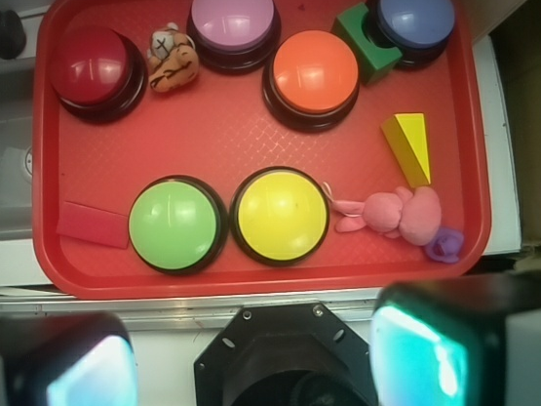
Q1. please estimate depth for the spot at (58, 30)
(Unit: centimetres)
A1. 30.3

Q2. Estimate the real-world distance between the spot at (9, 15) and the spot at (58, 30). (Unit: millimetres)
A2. 56

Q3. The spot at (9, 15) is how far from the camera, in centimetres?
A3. 29.1

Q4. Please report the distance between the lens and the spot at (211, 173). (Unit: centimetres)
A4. 29.6

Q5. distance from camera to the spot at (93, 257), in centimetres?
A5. 29.2

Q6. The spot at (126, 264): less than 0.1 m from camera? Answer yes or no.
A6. No

